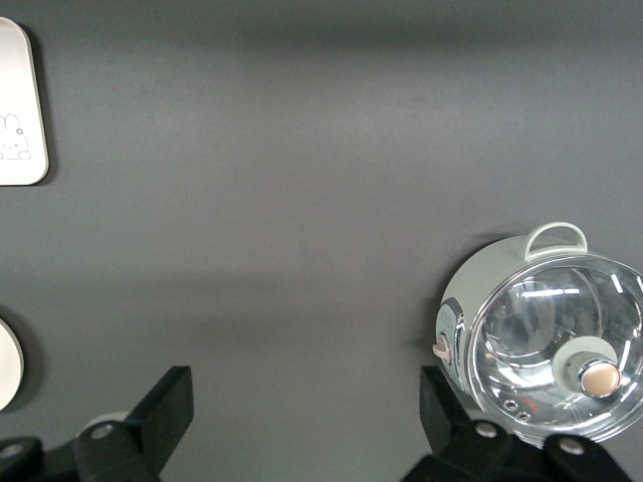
The spot at pixel (x=404, y=28) is at a depth of 51.4 cm.
Measured from the camera, the spot at pixel (x=237, y=112) is 53.8 cm away.
The distance between the lens and the spot at pixel (x=93, y=151) is 55.2 cm.
Along the camera's viewing axis, the spot at pixel (x=32, y=194) is 56.6 cm out.
In this photo, of the spot at pixel (x=151, y=435) and the spot at pixel (x=455, y=388), the more distant one is the spot at pixel (x=455, y=388).
The camera sees the spot at pixel (x=470, y=183) at a depth of 54.9 cm.
